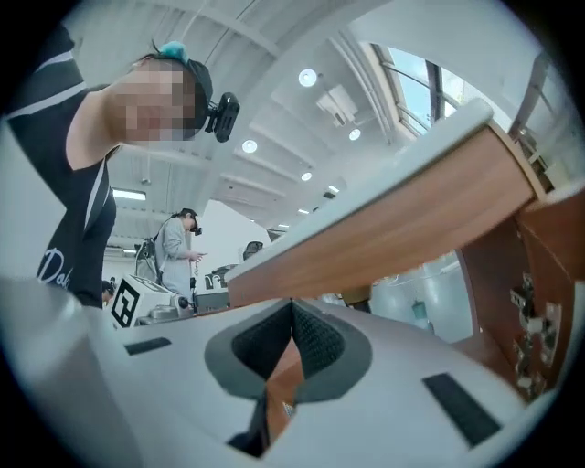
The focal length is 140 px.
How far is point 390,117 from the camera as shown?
11.272 feet

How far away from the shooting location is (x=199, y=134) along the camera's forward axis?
1499mm

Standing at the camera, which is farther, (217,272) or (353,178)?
(353,178)

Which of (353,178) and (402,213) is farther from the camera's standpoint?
(353,178)

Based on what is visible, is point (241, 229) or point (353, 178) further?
point (353, 178)

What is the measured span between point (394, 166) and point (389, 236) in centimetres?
6.3

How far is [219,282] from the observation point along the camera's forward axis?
1.323m

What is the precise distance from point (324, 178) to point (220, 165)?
5.946 m

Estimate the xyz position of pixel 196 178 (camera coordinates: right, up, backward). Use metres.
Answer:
(-1.730, 0.961, -2.121)

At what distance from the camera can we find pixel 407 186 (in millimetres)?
99

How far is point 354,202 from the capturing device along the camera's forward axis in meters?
0.130

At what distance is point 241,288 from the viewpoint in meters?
0.300

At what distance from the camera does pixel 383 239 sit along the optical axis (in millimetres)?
113

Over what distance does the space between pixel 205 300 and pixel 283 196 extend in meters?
7.942

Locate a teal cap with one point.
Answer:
(420, 310)

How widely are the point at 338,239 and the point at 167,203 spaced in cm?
355.8

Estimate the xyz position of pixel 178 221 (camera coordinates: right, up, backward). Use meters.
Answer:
(-0.826, 0.073, -0.835)

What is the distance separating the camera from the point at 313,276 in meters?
0.166
